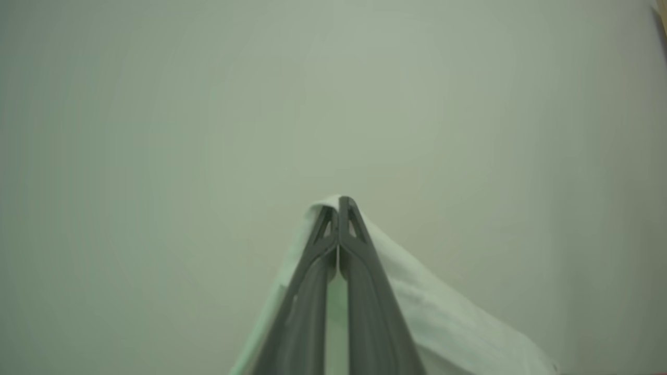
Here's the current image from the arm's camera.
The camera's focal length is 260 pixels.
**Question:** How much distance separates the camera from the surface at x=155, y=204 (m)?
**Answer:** Close to 0.361 metres.

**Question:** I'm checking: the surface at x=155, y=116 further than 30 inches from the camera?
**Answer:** no

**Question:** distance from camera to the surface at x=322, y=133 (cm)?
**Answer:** Approximately 44.4 centimetres.

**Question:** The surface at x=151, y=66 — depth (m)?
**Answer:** Depth: 0.375 metres.

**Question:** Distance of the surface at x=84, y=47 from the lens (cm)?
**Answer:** Approximately 35.2 centimetres.

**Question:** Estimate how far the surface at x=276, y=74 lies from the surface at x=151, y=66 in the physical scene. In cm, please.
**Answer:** I'd say 18.8 centimetres.

